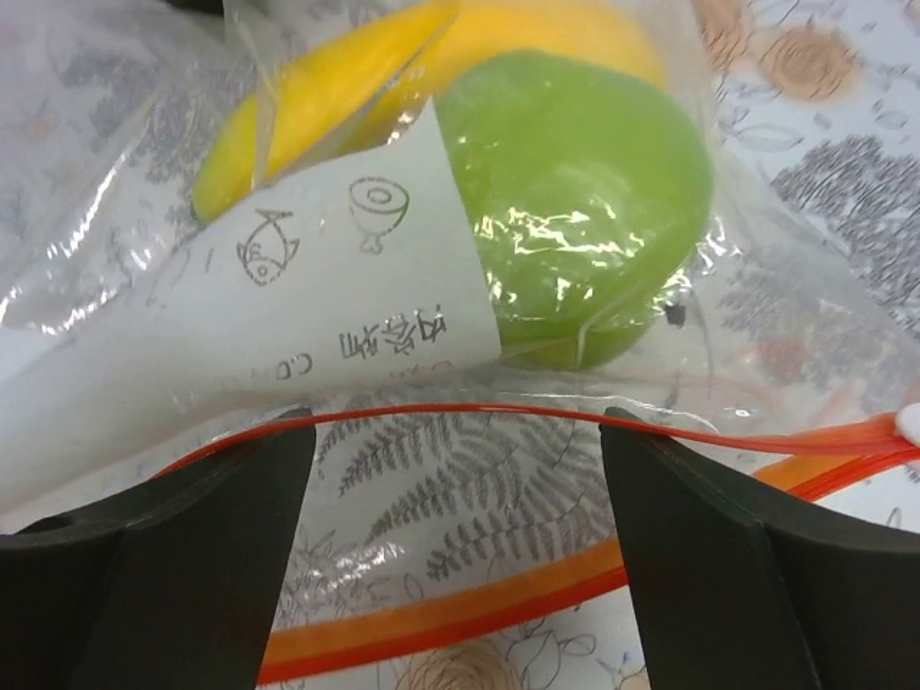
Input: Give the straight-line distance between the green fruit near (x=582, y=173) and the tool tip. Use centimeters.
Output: around 7.0 centimetres
